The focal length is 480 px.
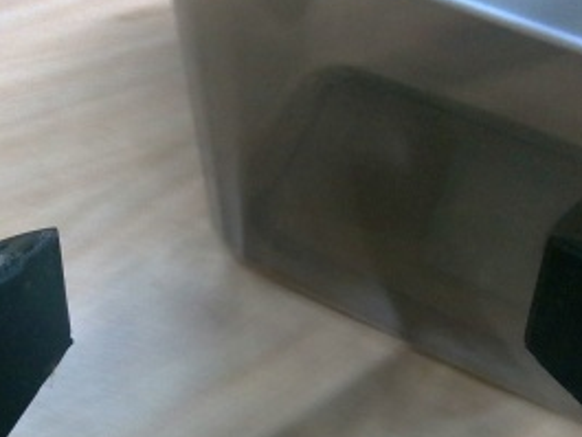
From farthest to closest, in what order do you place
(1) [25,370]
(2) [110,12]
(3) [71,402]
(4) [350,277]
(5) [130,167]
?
(2) [110,12] → (5) [130,167] → (4) [350,277] → (3) [71,402] → (1) [25,370]

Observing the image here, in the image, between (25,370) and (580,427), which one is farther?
(580,427)

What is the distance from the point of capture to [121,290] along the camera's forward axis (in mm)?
156

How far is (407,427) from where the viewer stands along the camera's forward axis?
0.139m

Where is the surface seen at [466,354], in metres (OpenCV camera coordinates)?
(0.054, 0.043, 0.152)

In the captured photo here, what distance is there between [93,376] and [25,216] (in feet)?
0.219

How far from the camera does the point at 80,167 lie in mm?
181

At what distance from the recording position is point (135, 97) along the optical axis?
204 mm

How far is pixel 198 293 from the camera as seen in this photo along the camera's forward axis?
0.158 metres

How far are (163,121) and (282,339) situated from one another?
10.6 cm

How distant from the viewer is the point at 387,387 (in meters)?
0.144

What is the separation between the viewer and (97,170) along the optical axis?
0.593ft

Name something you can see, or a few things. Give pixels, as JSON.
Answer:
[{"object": "box wall", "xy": [446, 189]}]

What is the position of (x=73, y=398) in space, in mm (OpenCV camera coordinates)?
(-65, 54, 135)

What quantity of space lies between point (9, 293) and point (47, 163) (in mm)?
127

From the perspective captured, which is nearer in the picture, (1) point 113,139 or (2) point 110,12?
(1) point 113,139

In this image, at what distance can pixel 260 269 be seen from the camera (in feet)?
0.540

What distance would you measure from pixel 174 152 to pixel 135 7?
3.90 inches
